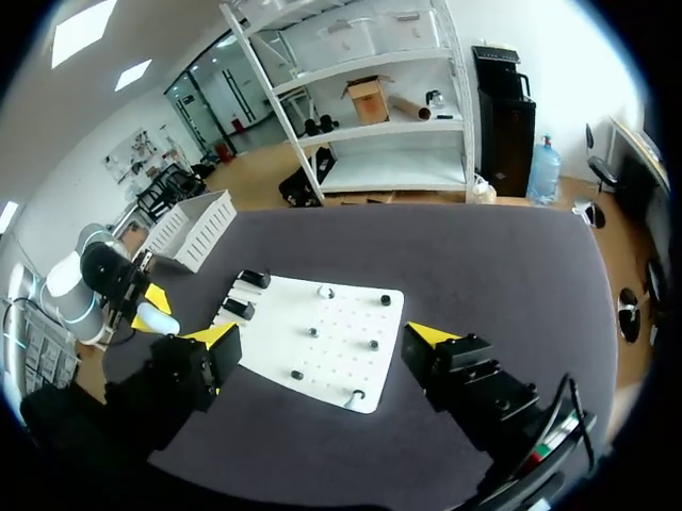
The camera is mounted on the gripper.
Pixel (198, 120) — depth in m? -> From the look of it, pixel (198, 120) is 3.31 metres from the camera.
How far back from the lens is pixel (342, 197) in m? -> From the look of it, pixel (342, 197) is 1.73 metres from the camera.
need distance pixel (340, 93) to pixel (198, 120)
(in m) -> The distance of pixel (340, 93) from pixel (198, 120) is about 3.43 metres.
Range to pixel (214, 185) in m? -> Pixel (214, 185) appears at a camera distance of 3.31 metres.
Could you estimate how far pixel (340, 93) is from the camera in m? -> Seen from the camera, pixel (340, 93) lies at a depth of 1.44 metres.
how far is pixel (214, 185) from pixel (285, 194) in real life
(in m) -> The distance separating pixel (285, 194) and pixel (214, 185) is roughly 2.13 metres.
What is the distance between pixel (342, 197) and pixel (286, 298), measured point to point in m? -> The straight-line distance between pixel (342, 197) and pixel (286, 298) is 1.49 metres.
